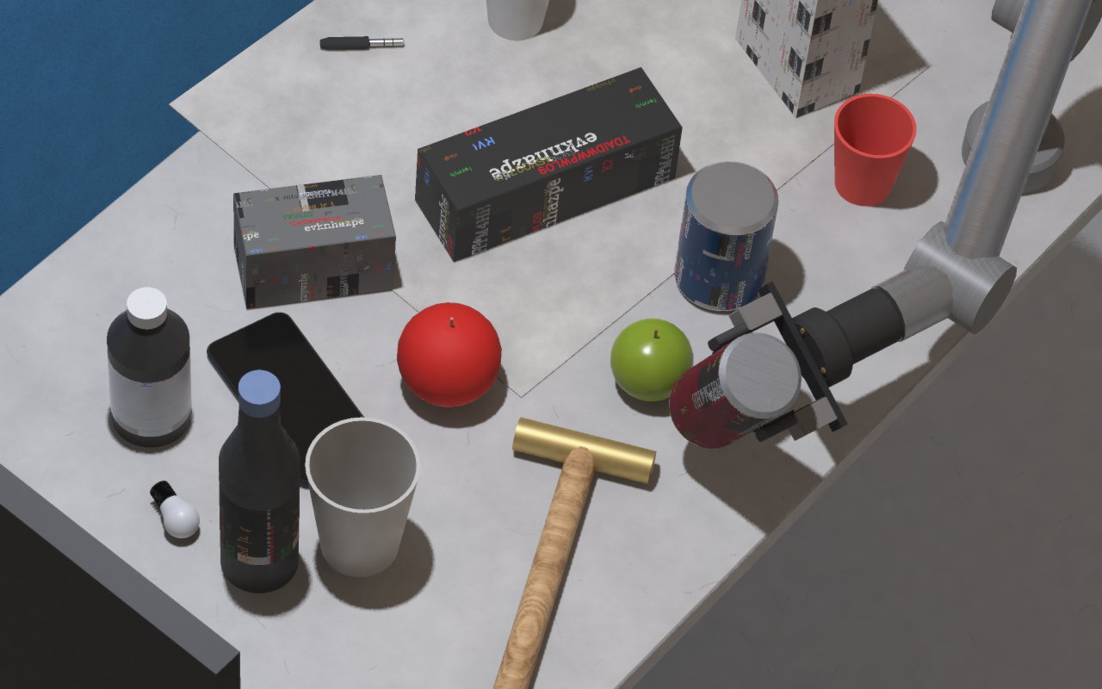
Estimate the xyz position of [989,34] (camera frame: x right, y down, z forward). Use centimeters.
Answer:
(38.0, -26.9, 317.4)

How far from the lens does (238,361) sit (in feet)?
9.549

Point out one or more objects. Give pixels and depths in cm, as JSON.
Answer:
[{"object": "plug", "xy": [357, 42], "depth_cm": 310.8}, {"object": "hammer", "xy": [560, 528], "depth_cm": 281.7}]

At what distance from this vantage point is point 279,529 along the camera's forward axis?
2.731 metres

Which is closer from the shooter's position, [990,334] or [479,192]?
[479,192]

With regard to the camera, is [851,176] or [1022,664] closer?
[851,176]

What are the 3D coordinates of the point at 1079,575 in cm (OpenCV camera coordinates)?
(57.4, 25.1, 398.3)

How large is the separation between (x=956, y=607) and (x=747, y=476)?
111.4cm

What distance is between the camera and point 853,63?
10.114 feet

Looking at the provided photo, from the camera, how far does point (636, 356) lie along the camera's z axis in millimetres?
2880

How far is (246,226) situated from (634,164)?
0.330 meters

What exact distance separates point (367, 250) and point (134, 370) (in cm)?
23.6

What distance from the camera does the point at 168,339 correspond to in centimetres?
278.2

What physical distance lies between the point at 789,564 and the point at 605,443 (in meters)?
1.135

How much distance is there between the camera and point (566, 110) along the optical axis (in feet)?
9.848

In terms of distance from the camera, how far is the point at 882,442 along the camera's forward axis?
4.070 m

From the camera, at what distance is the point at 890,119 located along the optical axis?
9.957ft

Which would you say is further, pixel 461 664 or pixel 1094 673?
pixel 1094 673
